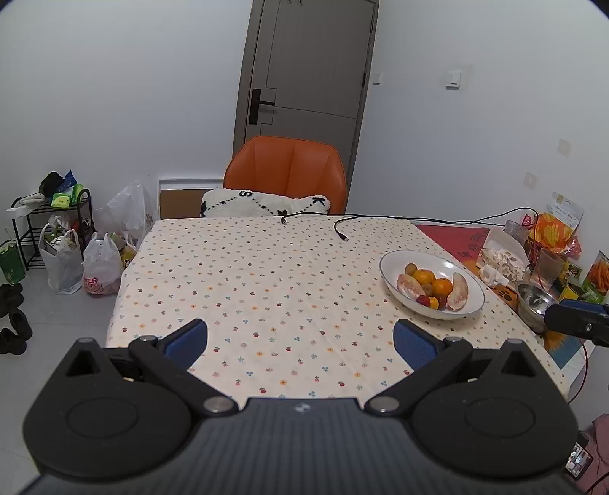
distance camera the point at x=160, y=336
[centimetres] Roughly is fine. Don't use digits.
Thirty-two centimetres.
What's the distance from my viewpoint to the point at x=373, y=346? [centimetres] Roughly is fine. Don't use digits.
Thirty-six centimetres.
Measure how far the point at x=286, y=151 and the point at x=296, y=389 are from each other. [centimetres] Roughly is fine. Don't use digits.
One hundred centimetres.
how far away is the point at x=501, y=119 from the point at x=319, y=384
[centimetres] Roughly is fine. Don't use digits.
One hundred twenty-one centimetres.
